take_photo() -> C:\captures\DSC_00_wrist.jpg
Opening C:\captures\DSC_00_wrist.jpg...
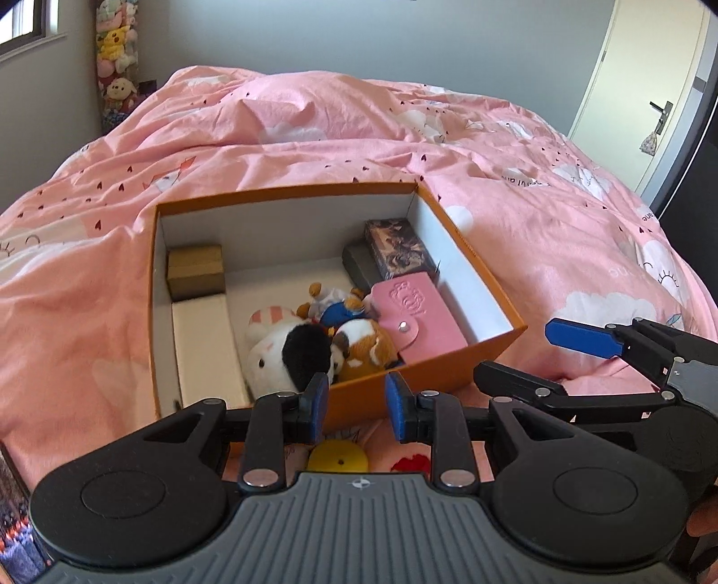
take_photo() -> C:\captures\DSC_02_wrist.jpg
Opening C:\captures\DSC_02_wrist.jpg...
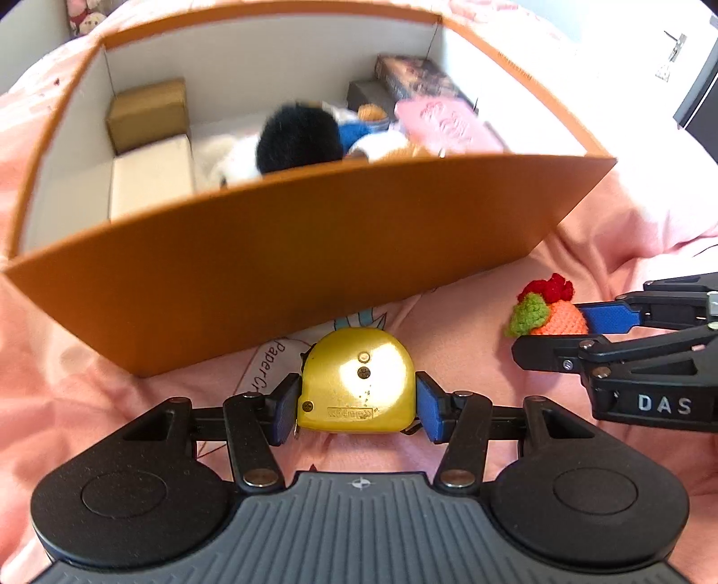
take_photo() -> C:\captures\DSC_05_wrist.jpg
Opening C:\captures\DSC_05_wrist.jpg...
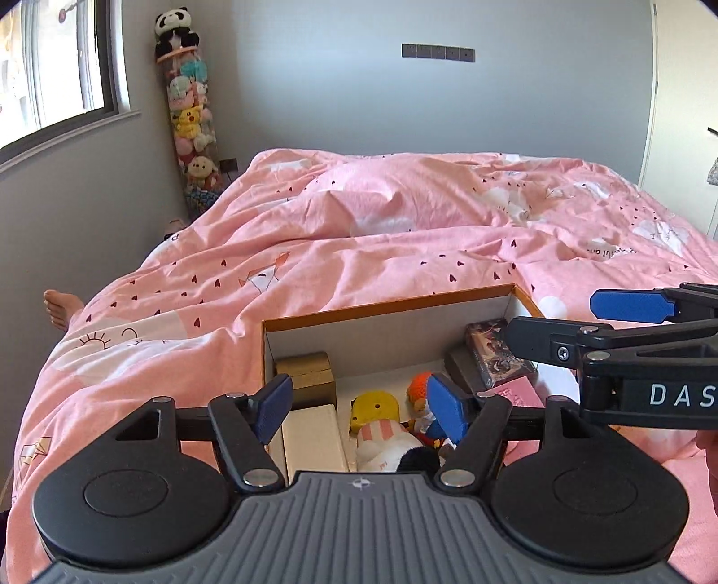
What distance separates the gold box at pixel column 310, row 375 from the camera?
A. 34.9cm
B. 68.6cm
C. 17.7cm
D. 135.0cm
A

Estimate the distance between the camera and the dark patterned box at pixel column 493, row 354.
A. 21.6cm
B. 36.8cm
B

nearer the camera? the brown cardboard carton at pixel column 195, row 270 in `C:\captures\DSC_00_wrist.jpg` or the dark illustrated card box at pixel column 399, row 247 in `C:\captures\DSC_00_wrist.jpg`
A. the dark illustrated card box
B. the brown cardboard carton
B

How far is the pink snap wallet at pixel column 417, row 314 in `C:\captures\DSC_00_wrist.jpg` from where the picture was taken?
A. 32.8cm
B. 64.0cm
A

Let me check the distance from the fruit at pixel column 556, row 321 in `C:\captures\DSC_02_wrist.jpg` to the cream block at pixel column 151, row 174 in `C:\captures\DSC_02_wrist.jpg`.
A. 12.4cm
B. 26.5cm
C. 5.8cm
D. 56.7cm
B

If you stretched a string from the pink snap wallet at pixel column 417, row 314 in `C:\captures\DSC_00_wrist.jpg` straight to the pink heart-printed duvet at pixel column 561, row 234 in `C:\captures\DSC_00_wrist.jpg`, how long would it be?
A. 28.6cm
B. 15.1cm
A

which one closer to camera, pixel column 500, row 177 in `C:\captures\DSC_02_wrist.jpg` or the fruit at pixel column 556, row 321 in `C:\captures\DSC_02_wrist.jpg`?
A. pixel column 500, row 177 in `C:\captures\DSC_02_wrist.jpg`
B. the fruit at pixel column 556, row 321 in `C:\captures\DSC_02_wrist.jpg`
A

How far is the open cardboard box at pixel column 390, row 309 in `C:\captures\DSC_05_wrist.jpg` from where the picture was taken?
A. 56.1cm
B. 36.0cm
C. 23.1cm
B

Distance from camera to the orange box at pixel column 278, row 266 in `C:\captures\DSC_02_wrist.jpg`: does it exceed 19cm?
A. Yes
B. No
B

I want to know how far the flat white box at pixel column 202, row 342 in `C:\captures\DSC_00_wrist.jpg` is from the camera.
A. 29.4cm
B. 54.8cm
A

